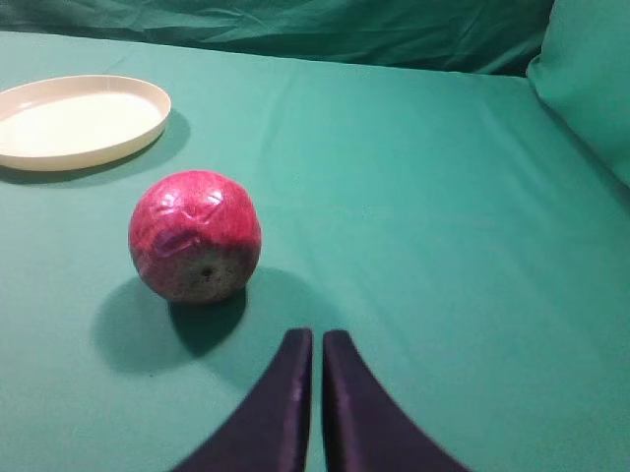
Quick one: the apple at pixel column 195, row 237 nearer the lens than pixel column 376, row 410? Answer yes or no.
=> no
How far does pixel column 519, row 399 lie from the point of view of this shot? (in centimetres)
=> 27.3 cm
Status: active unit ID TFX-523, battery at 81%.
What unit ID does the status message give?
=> TFX-523
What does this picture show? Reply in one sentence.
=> It shows a red, apple-like fruit and a pale round dish on a green surface, with a dark gripper at the bottom edge.
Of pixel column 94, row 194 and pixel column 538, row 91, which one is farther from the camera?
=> pixel column 538, row 91
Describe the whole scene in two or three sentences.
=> A round, dark red fruit that looks like an apple sits on a green surface and casts a soft shadow. A pale, shallow round dish is behind it at the left edge of the view. Dark gripper fingers poke in from the bottom of the picture.
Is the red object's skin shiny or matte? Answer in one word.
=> Shiny
